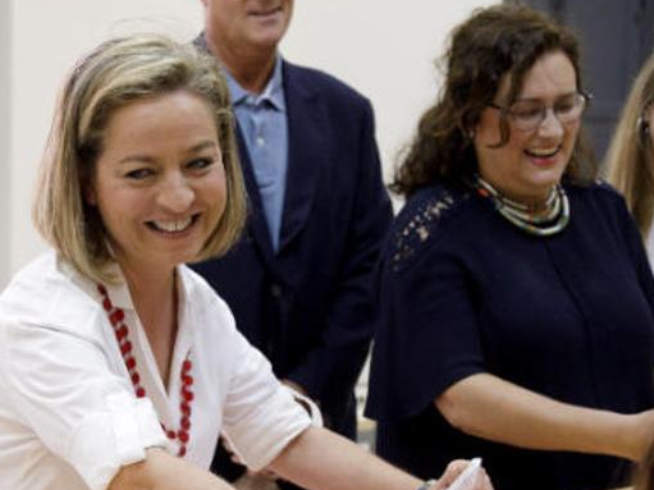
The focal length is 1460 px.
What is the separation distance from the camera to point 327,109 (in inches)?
121

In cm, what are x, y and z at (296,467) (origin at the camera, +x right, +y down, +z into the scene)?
(-5, 33, 218)

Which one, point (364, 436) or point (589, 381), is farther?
point (364, 436)

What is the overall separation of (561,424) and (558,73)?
1.97 ft

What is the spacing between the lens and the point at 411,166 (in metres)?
2.57

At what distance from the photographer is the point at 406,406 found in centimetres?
240

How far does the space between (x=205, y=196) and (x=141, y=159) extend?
0.36 ft

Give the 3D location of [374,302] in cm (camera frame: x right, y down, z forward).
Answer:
(9, 11, 282)

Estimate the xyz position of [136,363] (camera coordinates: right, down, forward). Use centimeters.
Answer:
(-25, 16, 196)

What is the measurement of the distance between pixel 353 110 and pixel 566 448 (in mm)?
1083

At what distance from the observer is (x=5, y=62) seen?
432 cm

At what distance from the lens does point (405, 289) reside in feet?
7.86

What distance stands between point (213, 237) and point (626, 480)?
34.9 inches

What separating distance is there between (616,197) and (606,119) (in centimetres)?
402

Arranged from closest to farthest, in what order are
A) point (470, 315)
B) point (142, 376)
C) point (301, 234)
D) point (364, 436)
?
point (142, 376), point (470, 315), point (301, 234), point (364, 436)

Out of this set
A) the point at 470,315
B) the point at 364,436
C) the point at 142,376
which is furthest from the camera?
the point at 364,436

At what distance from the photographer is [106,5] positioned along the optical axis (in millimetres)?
4446

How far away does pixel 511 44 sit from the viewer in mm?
2443

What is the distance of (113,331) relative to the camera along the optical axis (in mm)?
1921

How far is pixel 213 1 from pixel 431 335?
95 centimetres

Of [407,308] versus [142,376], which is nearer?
[142,376]

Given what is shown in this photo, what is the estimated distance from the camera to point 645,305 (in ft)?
8.26

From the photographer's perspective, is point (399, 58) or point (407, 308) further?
point (399, 58)
